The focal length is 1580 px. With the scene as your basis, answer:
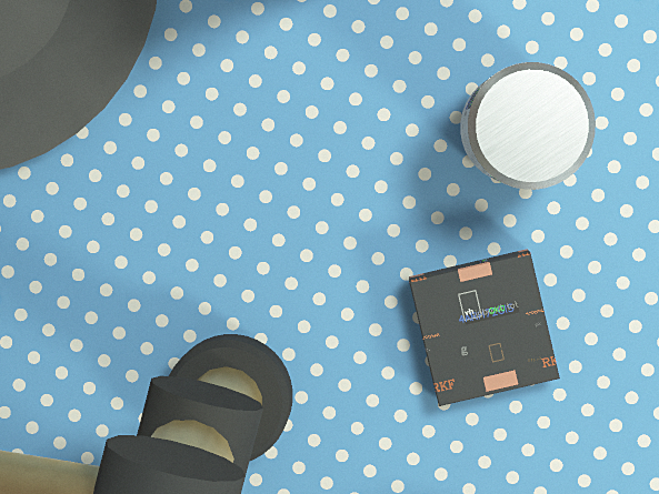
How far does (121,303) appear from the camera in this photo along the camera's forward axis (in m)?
0.95

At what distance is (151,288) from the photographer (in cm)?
95.4

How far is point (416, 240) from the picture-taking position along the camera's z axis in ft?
3.10

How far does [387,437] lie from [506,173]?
212 mm

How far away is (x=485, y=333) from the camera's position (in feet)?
3.01

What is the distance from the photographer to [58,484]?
2.093 feet

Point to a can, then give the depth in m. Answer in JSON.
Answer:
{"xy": [528, 125], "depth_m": 0.815}

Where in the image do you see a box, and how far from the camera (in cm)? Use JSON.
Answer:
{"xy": [483, 328], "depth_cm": 91.7}

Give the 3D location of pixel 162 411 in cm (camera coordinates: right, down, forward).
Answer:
(-7.9, 7.8, 75.4)

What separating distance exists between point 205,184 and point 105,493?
0.36 m

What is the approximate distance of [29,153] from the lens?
0.94 m

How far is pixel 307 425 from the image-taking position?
3.133ft

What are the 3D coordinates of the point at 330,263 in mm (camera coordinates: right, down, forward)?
(1, 10, 948)

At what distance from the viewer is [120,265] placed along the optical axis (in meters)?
0.95

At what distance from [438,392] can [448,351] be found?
2.5cm
